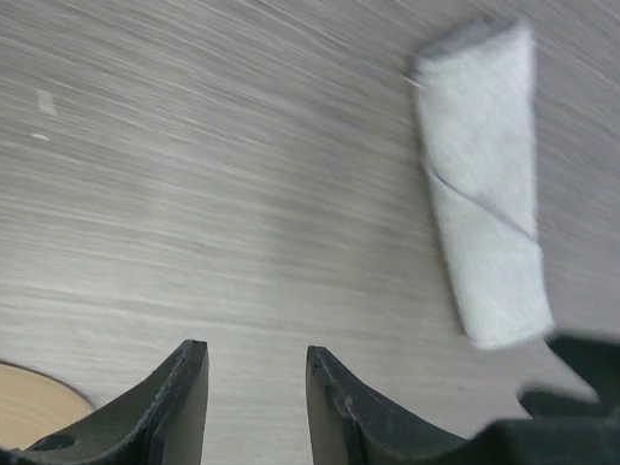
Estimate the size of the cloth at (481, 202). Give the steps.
Physical size ~ 26.5 cm
Endpoints: (470, 25), (491, 348)
Size in pixels = sqrt((491 - 470)**2 + (348 - 25)**2) = 324 px
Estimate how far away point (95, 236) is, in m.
0.279
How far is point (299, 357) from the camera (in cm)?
37.4
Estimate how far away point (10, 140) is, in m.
0.245
